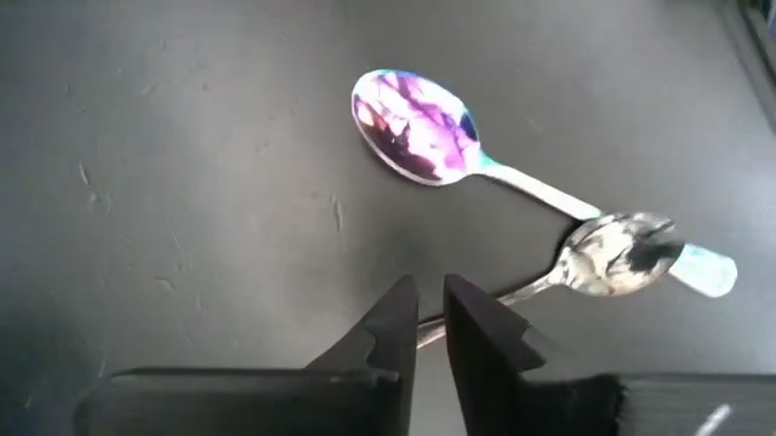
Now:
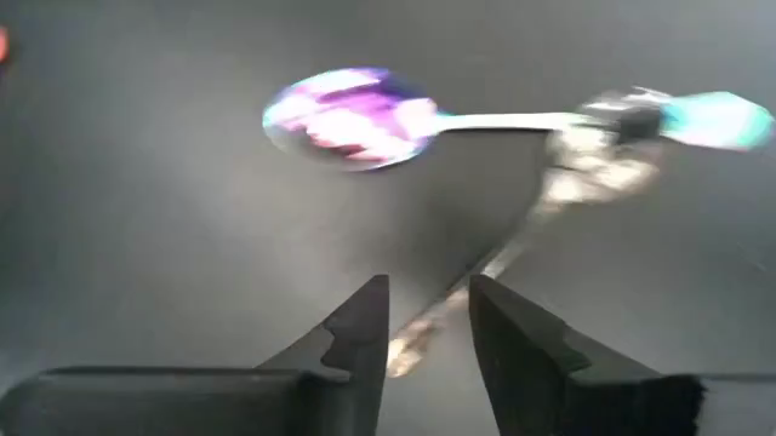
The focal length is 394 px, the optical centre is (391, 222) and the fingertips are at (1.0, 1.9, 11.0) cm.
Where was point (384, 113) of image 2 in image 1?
[450, 139]
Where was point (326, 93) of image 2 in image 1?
[422, 102]
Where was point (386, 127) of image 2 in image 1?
[444, 152]
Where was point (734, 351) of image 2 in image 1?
out of view
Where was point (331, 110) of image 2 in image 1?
[418, 118]
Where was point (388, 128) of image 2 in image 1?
[445, 154]
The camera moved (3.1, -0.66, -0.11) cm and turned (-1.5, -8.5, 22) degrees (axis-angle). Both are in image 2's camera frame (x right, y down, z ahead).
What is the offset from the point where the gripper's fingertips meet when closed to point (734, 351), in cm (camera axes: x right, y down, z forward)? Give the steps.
Same point in image 1: out of view, so can't triangulate
Depth by eye ~ 17.4 cm
Right of the camera ~ 15.4 cm
Down from the camera ~ 5.8 cm
Offset = (right, down, depth) - fingertips = (15.4, 5.8, 17.4) - (1.0, 1.9, 11.0) = (14.4, 3.9, 6.4) cm
Would closing now pinch that exact spot? no
